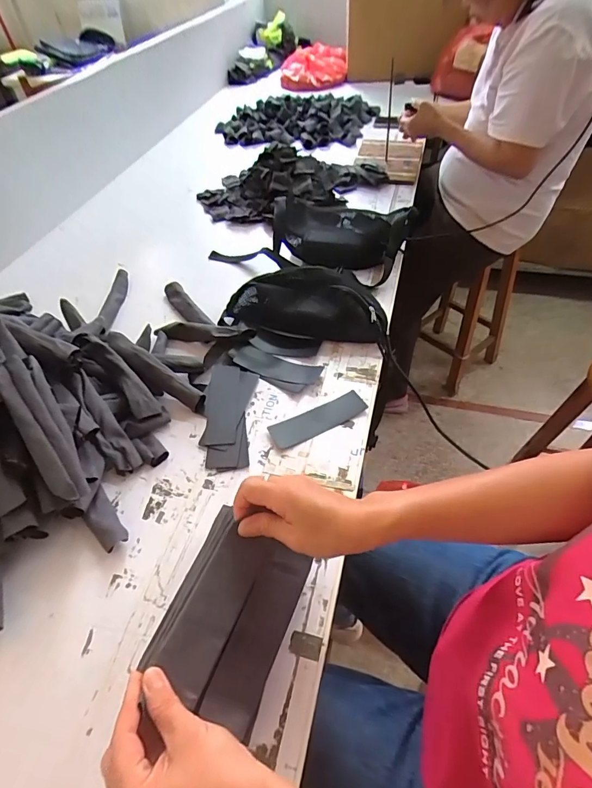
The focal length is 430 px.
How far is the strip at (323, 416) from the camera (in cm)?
63.1
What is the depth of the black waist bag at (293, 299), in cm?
74.5
